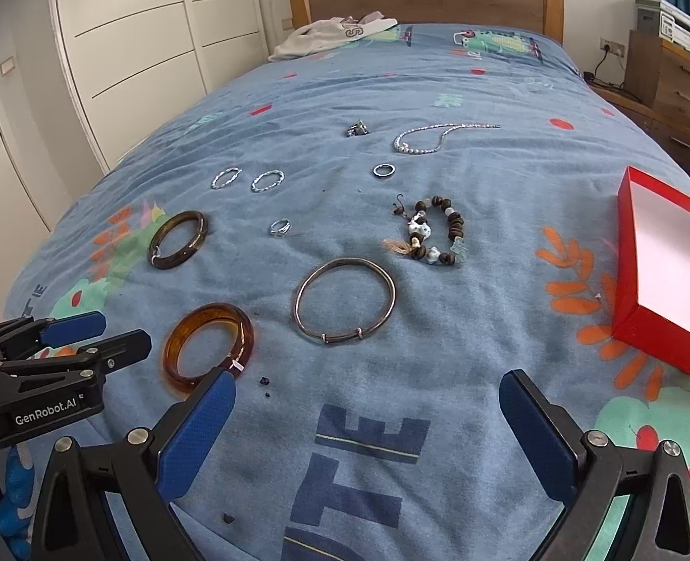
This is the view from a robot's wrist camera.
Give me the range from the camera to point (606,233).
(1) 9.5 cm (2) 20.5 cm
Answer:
2
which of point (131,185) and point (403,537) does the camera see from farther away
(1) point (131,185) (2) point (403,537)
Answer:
1
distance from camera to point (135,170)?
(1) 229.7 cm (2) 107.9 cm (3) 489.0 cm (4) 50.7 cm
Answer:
4
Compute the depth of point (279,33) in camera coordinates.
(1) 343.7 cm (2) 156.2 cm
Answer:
2
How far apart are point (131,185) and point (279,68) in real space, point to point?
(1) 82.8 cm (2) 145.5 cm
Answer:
1
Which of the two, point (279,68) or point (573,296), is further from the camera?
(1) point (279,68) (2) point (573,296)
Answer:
1
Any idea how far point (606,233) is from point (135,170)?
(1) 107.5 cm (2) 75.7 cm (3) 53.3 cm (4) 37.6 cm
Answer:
2
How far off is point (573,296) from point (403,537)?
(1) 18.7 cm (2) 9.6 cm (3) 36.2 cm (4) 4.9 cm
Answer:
1
